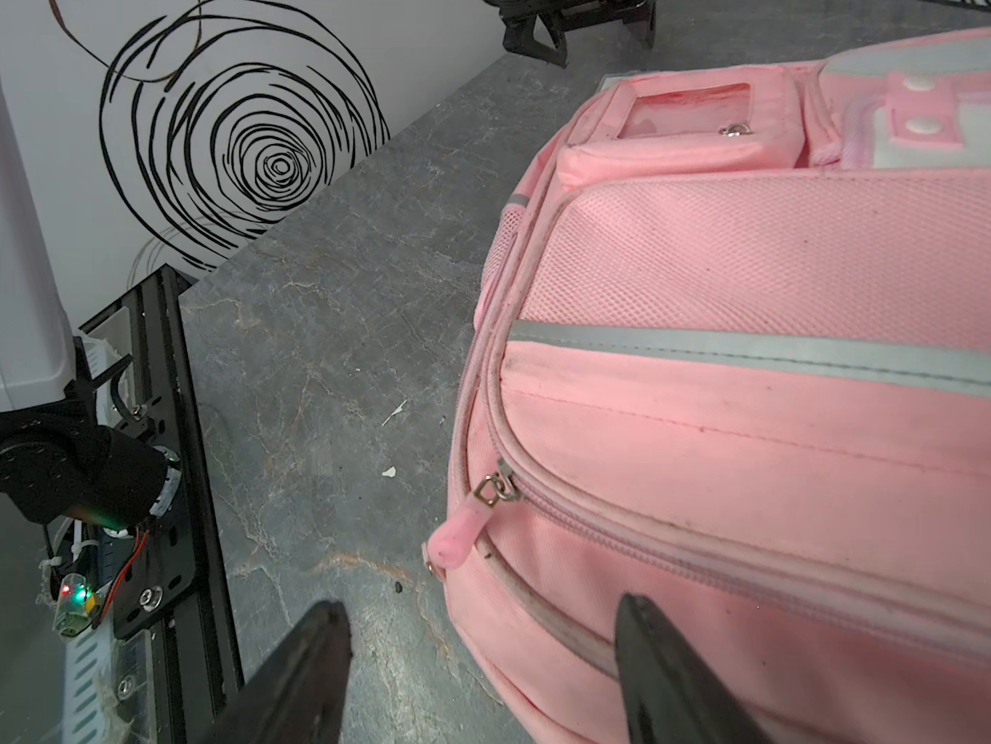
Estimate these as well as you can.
the bag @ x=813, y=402 left-right relation to gripper: right
fingers-to-bag vertical offset, gripper frame (cm; count up as positive): +1.8
fingertip approach distance the bag (cm): 4.6
